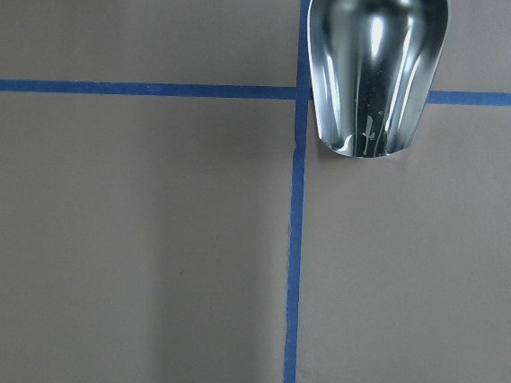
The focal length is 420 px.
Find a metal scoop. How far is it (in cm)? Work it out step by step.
Position in the image: (378, 51)
Edges: (308, 55), (440, 55)
Apparent size = 440 - 308 = 132 px
Real size ≈ 9.3 cm
Distance from the camera = focal length * real size / apparent size = 420 * 9.3 / 132 = 29.6 cm
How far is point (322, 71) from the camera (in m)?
0.305
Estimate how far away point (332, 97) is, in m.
0.310
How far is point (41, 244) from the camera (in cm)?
35.1
